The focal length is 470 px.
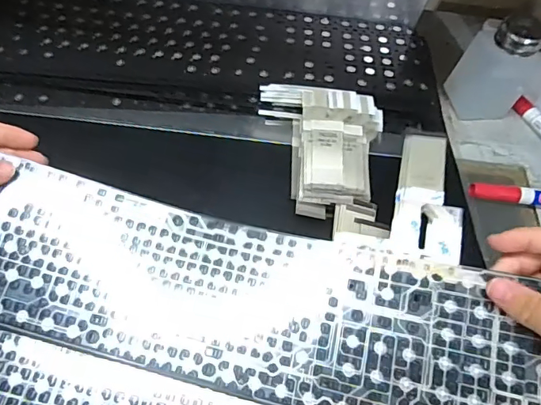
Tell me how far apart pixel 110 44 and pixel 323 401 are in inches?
14.95

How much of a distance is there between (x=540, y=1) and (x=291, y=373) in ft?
1.989

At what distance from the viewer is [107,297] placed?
34.0 cm

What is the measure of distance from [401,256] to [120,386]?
219 mm

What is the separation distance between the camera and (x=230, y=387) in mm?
326

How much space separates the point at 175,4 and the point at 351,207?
306mm

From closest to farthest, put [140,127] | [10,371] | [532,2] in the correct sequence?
[10,371] → [140,127] → [532,2]

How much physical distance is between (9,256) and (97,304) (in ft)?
0.251

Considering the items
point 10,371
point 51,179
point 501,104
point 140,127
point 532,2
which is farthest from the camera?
point 532,2

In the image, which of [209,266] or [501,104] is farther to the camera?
[501,104]

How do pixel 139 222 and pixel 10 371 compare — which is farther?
pixel 139 222

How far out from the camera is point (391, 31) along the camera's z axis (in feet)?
1.708

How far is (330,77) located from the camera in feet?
1.508

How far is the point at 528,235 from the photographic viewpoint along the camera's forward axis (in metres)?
0.328

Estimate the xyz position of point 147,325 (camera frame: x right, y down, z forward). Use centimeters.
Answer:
(-9.0, 8.9, 33.5)

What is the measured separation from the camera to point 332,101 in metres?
0.438

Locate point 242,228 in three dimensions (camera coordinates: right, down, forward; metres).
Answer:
(-0.023, 0.020, 0.376)

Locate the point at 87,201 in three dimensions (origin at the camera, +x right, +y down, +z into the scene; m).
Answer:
(-0.146, -0.001, 0.359)

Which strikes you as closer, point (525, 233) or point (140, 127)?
point (525, 233)

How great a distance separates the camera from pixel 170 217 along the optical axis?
0.370 metres

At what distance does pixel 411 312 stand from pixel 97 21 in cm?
41.1

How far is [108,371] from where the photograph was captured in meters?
0.319

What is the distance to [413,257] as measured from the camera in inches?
13.90
